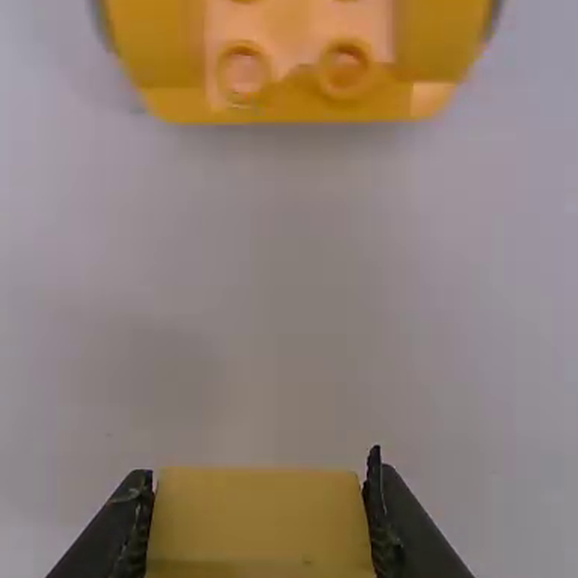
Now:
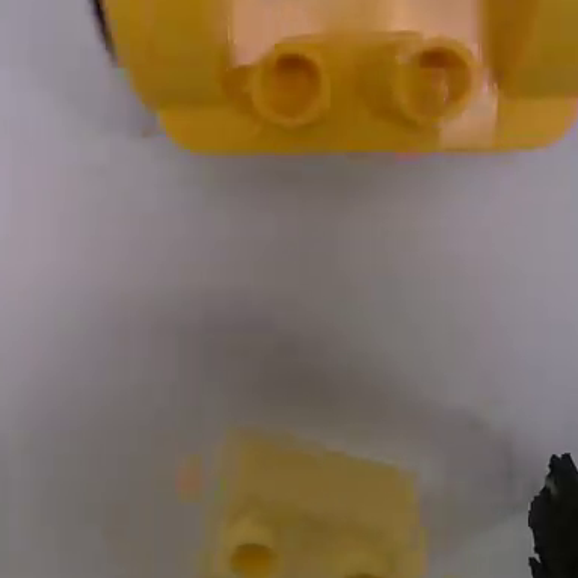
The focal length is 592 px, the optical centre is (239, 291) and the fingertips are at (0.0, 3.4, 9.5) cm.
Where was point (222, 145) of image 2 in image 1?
[194, 118]
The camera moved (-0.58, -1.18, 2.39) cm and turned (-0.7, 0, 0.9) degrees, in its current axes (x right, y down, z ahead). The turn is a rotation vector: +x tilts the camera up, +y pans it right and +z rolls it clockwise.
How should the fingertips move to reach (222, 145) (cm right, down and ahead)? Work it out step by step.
Match in image 1: (194, 118)
Lens distortion: small
With the camera's turn undone = (194, 118) rotated by (0.7, 0, -0.9) degrees = (191, 111)
Shift in y = 111 - 145 = -34 px
Pixels from centre = 111 - 291 = -180 px
Depth = (focal length · move down - pixels from centre · move ahead) / shift = (592 · (-1.18) - (-180) · 2.39) / (-34) = (-698.56 - (-430.2)) / (-34) = -268.36 / (-34) = 7.9 cm
Right of the camera = (x - centre x) · depth / focal length = (222 - 239) · 7.9 / 592 = -0.2 cm
Down from the camera = (y - centre y) · depth / focal length = (145 - 291) · 7.9 / 592 = -1.9 cm
From the fingertips = (right, down, depth) - fingertips = (-0.2, -1.9, 7.9) - (0.0, 3.4, 9.5) = (-0.2, -5.3, -1.6) cm
Would closing now pinch that exact spot? no
